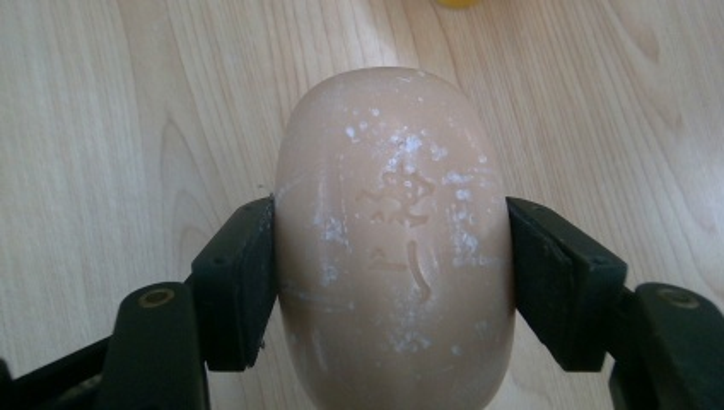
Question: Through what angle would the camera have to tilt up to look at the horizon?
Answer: 84°

